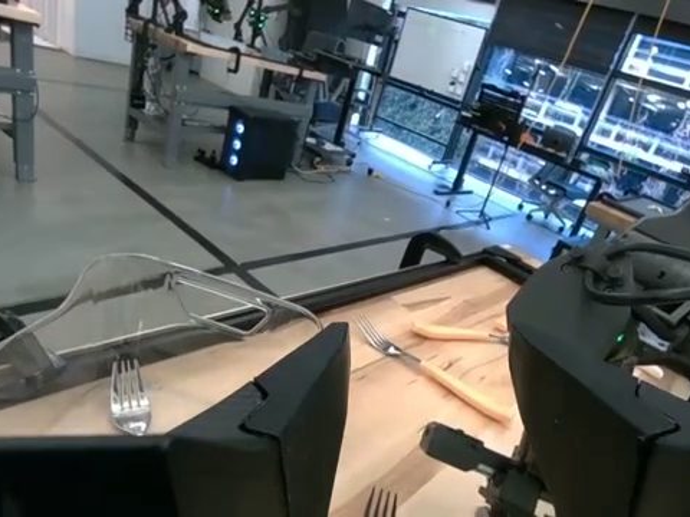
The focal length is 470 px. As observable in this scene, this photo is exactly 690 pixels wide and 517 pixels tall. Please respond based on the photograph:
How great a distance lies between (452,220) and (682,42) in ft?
8.134

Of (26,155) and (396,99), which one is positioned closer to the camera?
(26,155)

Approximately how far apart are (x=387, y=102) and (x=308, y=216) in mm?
2684

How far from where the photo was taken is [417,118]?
200.08 inches

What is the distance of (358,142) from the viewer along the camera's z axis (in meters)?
5.368

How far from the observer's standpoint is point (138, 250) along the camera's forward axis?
224.1 cm

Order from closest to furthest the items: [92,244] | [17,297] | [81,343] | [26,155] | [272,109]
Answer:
[81,343], [17,297], [92,244], [26,155], [272,109]

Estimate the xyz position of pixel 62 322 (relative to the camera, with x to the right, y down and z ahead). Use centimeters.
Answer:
(-18.8, 4.3, 32.8)

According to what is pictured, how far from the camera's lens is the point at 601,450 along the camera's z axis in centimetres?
6.5

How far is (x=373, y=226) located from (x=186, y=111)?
1562 millimetres

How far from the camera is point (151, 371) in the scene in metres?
0.402

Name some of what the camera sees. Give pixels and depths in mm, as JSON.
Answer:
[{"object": "silver fork", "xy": [128, 395], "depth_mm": 355}]

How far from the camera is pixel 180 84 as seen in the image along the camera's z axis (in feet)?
10.710

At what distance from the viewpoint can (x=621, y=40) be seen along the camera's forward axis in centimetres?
393.5

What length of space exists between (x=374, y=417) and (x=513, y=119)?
12.802 feet

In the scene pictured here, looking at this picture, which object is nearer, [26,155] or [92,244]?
[92,244]

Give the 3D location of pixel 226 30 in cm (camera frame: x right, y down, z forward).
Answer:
(-86.0, -167.1, 350.1)

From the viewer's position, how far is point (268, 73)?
3673mm
